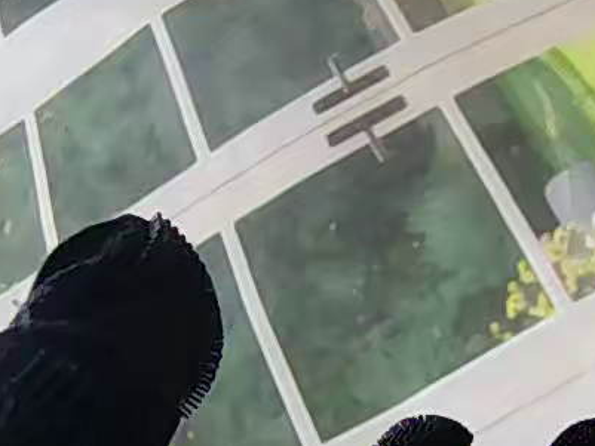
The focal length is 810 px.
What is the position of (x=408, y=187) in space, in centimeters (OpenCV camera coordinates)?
(8.8, -2.7, 62.4)

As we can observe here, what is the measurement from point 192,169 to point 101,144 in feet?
0.41

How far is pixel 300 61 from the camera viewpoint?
74.1 cm

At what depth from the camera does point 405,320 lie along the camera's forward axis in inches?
23.17

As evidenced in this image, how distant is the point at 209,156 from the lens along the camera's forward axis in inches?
29.26

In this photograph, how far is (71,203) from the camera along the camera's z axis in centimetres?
80.5

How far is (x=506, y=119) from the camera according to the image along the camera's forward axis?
1.990ft

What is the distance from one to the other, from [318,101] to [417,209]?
0.491 feet

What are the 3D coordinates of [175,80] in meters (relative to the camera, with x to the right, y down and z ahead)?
(-0.111, -0.135, 0.812)

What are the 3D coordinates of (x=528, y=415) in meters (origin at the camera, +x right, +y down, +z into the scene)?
(0.156, 0.130, 0.525)

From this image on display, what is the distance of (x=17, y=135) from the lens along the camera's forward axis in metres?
0.90

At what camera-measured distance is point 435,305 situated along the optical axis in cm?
58.0

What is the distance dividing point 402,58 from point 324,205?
0.14 meters

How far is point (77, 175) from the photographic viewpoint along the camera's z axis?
81.9 centimetres

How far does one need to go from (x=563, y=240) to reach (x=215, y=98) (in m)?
0.36

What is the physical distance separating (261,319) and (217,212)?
112 millimetres

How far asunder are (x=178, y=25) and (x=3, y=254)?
0.28m

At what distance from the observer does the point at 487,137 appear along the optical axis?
23.96 inches
